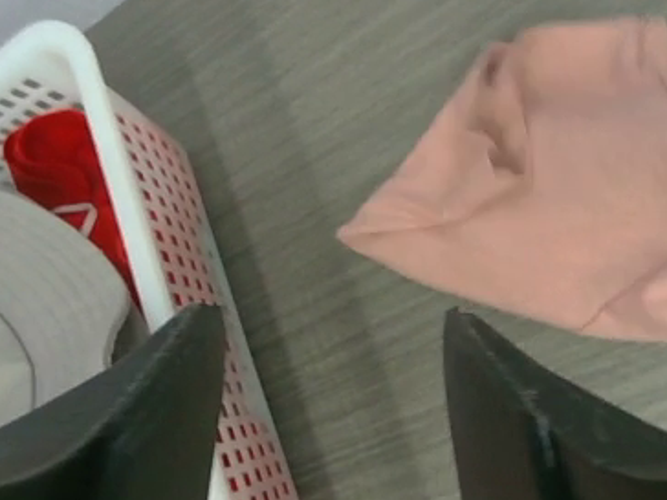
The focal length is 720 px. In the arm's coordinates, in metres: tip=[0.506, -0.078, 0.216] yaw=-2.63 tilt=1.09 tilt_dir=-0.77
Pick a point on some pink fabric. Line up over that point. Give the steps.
Pink fabric: at (598, 191)
Spot straight below the gripper: (550, 331)
Gap right in the image ≈ 0.028 m
Gap up in the image ≈ 0.056 m
Image right, in the arm's axes = (cos(yaw), sin(yaw)) = (cos(-2.63), sin(-2.63)) = (-0.872, -0.490)
Image up, in the arm's axes = (-sin(yaw), cos(yaw)) = (0.490, -0.872)
Move = gap right × image right + gap up × image up = 0.028 × (-0.872, -0.490) + 0.056 × (0.490, -0.872) = (0.003, -0.063) m
Target = tip + move = (0.506, -0.078) + (0.003, -0.063) = (0.509, -0.141) m
Distance to move = √(0.003² + (-0.063)²) = 0.063 m
Lined up already (within 0.02 m)? 0.063 ≥ 0.02, so no
